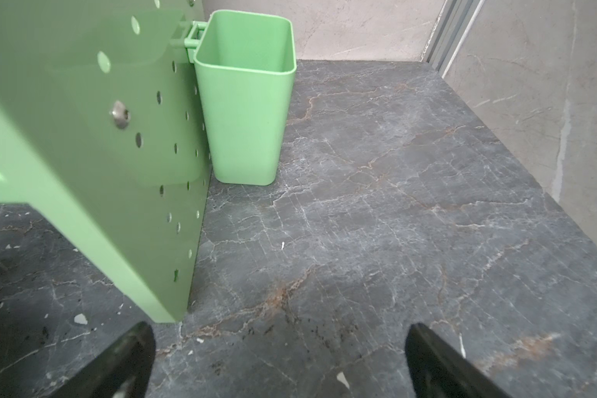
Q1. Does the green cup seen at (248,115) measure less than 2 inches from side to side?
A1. no

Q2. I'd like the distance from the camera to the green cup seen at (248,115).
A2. 7.1 inches

